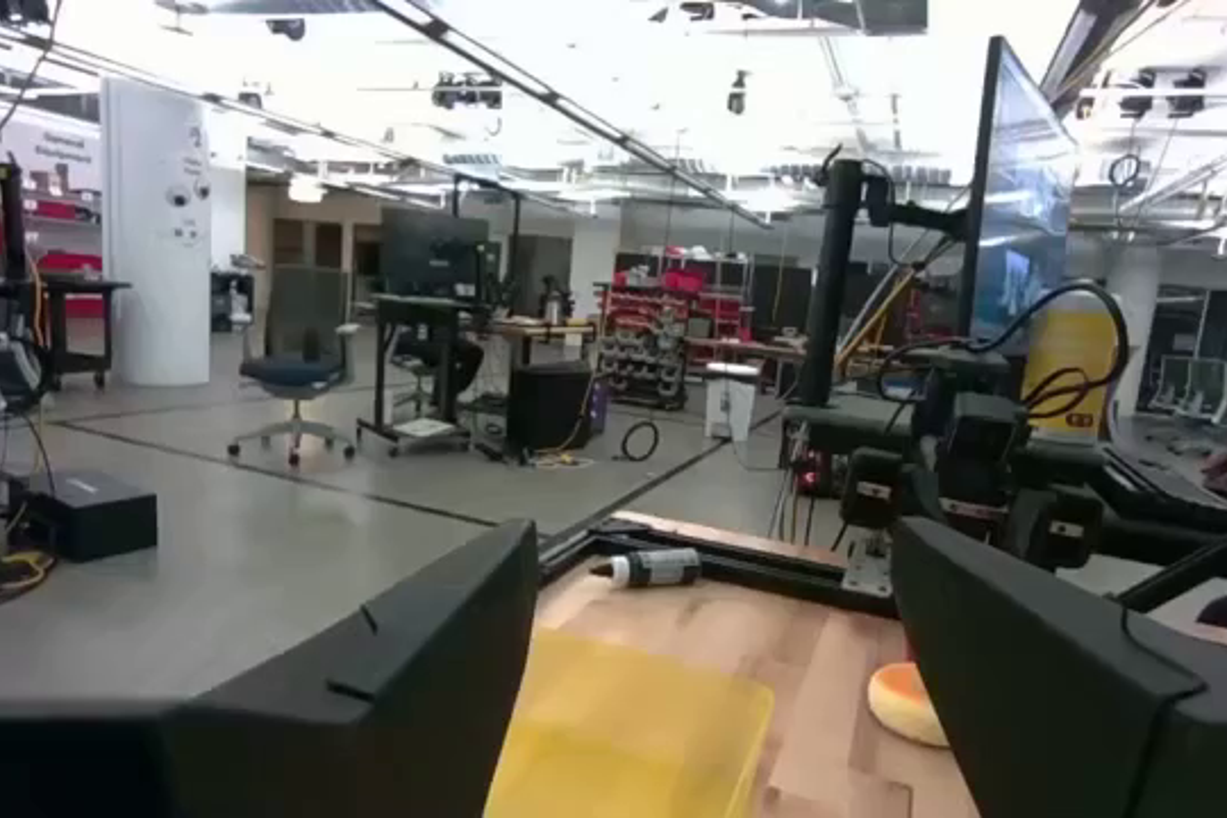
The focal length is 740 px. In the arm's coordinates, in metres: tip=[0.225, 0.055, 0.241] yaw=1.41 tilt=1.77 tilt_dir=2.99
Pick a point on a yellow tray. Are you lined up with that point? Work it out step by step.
Yellow tray: at (635, 737)
Where the gripper would land, going straight down: below the image
Offset right in the image ≈ -0.003 m
Offset up in the image ≈ 0.346 m
Image right, in the arm's axes = (cos(yaw), sin(yaw)) = (cos(1.41), sin(1.41)) = (0.160, 0.987)
Image up, in the arm's axes = (-sin(yaw), cos(yaw)) = (-0.987, 0.160)
Move = offset right · image right + offset up · image up = -0.003 · (0.160, 0.987) + 0.346 · (-0.987, 0.160) = (-0.342, 0.052) m
Goal = tip + move = (0.225, 0.055) + (-0.342, 0.052) = (-0.117, 0.107) m
Length of the move = √((-0.342)² + 0.052²) = 0.346 m
Lined up (within 0.02 m)? 0.346 ≥ 0.02, so no
